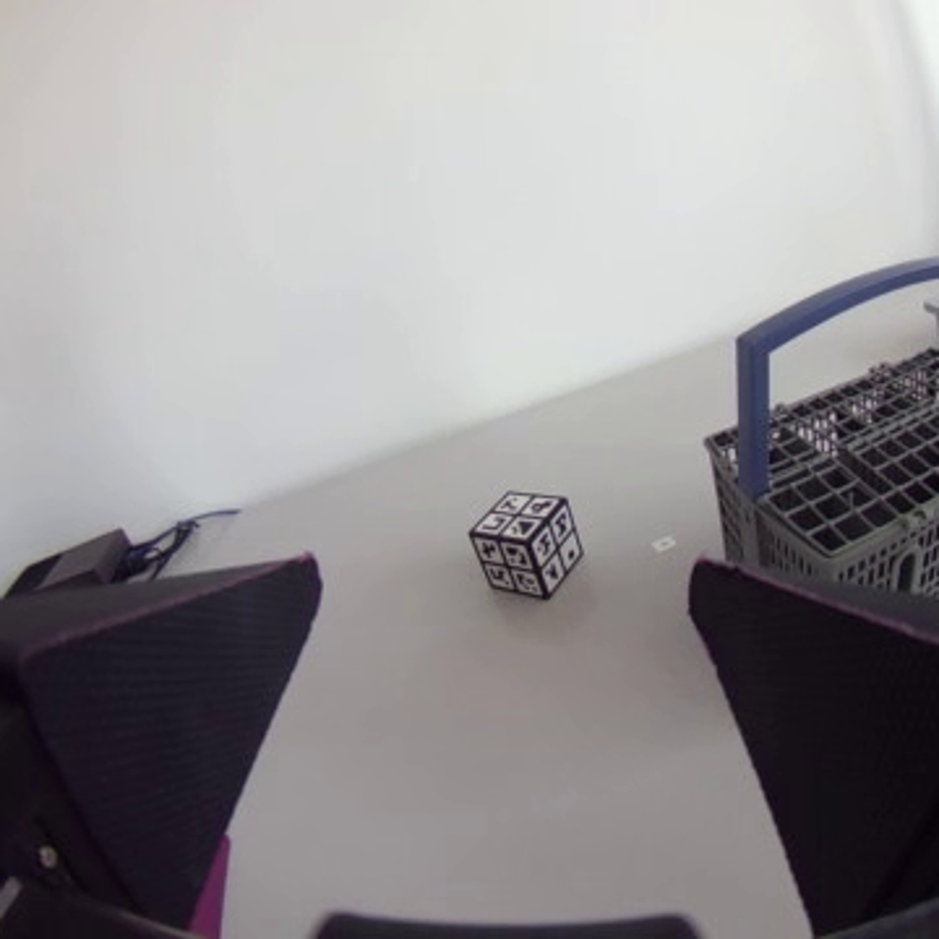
The basket seen at (885, 494) lies at roughly 25.6 cm from the camera.
The marker-patterned cube seen at (525, 543) has a width of 9.2 cm.
The photo places the marker-patterned cube seen at (525, 543) at a depth of 43.7 cm.
The vector from the marker-patterned cube seen at (525, 543) to the basket seen at (885, 494) has a length of 26.0 cm.
